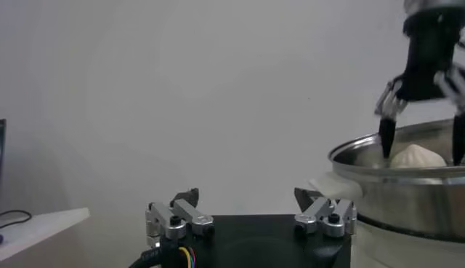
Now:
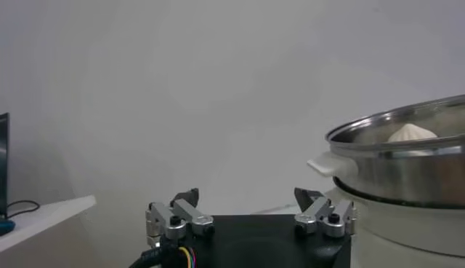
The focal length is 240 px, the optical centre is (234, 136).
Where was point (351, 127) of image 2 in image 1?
[354, 144]
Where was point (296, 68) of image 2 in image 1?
[298, 82]
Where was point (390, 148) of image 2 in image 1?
[395, 174]
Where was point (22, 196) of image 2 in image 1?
[14, 206]
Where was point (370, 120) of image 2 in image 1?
[373, 138]
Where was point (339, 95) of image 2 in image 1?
[341, 111]
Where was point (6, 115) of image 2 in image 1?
[3, 121]
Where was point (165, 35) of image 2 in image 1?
[167, 45]
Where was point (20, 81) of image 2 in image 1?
[20, 87]
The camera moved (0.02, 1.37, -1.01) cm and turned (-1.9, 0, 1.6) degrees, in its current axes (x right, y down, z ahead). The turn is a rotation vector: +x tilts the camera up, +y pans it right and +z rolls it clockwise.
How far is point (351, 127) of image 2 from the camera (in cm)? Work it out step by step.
In image 1: (354, 144)
Lens distortion: small
With the camera's turn undone = (354, 144) rotated by (1.9, 0, -1.6) degrees = (354, 133)
Disparity in y = 133 − 127 = 6 px, too small to triangulate
Depth by eye ≈ 45.5 cm
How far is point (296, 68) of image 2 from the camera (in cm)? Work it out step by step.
In image 1: (298, 82)
Lens distortion: small
With the camera's turn undone = (298, 82) rotated by (1.9, 0, -1.6) degrees = (297, 72)
Disparity in y = 72 − 68 = 4 px, too small to triangulate
Depth by eye ≈ 65.4 cm
